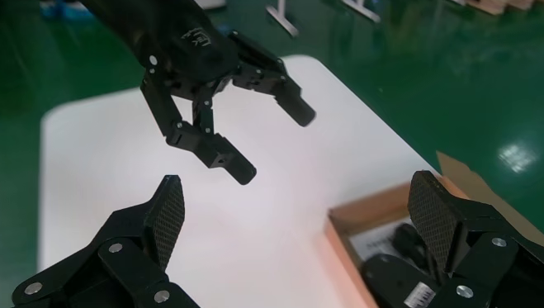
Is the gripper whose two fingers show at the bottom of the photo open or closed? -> It is wide open.
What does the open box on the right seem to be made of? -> It seems to be made of brown cardboard.
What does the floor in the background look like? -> The floor is green and shiny, with light reflecting off it.
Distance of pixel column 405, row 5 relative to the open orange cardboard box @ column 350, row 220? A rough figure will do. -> About 116 inches.
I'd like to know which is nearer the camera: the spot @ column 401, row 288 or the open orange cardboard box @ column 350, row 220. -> The spot @ column 401, row 288.
